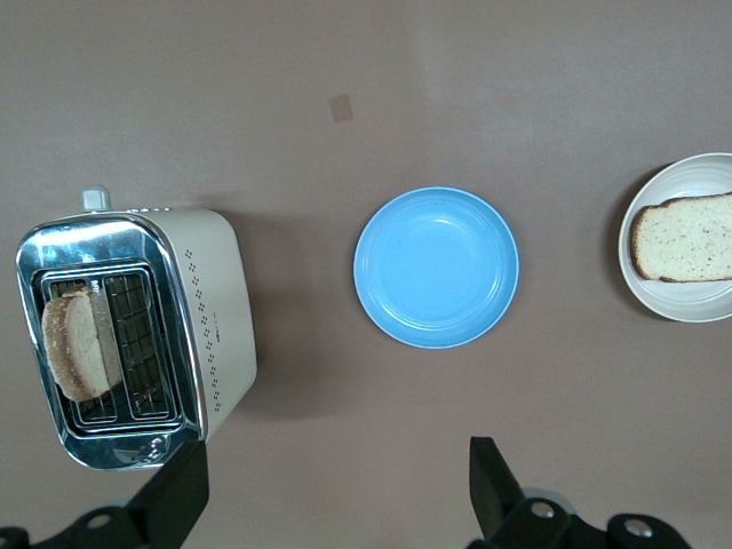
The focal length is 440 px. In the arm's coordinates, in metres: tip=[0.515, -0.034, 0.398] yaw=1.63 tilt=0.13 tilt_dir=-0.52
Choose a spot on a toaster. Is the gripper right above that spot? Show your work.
Toaster: pixel (211, 308)
Spot straight below the gripper: (383, 267)
Offset right in the picture ≈ -0.172 m
Offset up in the picture ≈ -0.021 m
Picture right, in the arm's axes = (cos(yaw), sin(yaw)) = (cos(1.63), sin(1.63)) = (-0.059, 0.998)
Picture up, in the arm's axes = (-sin(yaw), cos(yaw)) = (-0.998, -0.059)
Move = offset right · picture right + offset up · picture up = -0.172 · (-0.059, 0.998) + (-0.021) · (-0.998, -0.059) = (0.031, -0.170) m
Target = tip + move = (0.515, -0.034) + (0.031, -0.170) = (0.546, -0.204) m
Distance to move = √(0.031² + (-0.170)²) = 0.173 m
Lined up (within 0.02 m)? 0.173 ≥ 0.02, so no
